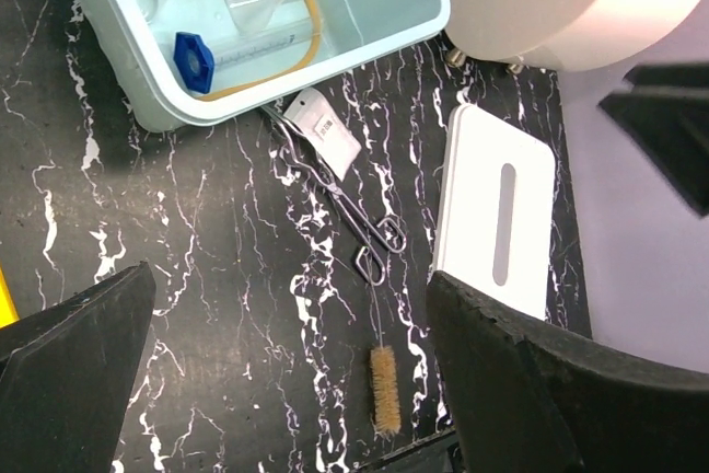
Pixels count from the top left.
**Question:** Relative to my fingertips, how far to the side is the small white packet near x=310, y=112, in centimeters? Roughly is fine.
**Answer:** 2 right

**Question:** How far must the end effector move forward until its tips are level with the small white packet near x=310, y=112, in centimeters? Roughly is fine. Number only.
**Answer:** 32

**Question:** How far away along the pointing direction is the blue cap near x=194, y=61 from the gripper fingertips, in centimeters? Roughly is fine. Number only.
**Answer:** 29

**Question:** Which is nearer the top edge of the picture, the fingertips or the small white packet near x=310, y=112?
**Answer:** the small white packet near x=310, y=112

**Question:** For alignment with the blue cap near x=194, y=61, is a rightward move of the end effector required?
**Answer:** no

